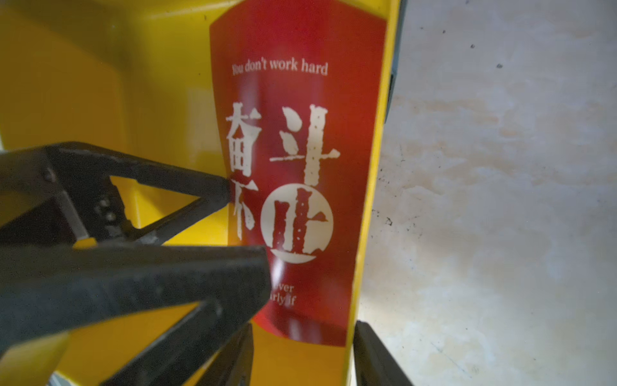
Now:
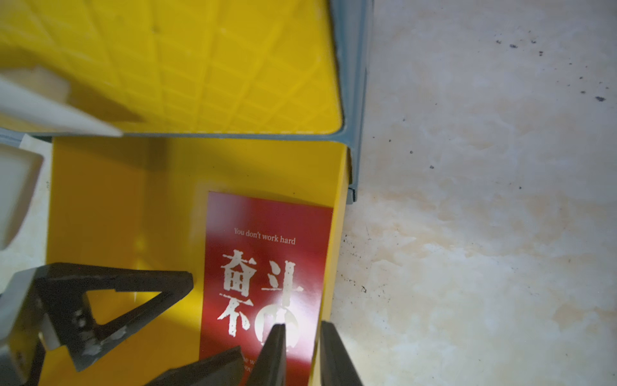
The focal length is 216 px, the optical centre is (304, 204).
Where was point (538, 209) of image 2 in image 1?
out of view
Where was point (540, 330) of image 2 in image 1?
out of view
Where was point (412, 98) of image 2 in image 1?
out of view
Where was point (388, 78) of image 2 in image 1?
out of view
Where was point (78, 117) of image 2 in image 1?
moved
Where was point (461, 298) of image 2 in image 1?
[519, 236]
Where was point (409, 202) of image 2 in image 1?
[461, 113]
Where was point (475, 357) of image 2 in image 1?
[527, 309]
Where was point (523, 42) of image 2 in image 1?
out of view
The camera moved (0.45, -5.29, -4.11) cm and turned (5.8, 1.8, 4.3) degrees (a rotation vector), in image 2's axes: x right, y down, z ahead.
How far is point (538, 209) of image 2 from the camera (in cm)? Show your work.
In image 1: out of view, so can't triangulate
Depth by eye: about 18.7 cm
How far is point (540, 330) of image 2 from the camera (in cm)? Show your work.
In image 1: out of view, so can't triangulate
Depth by eye: about 17.6 cm
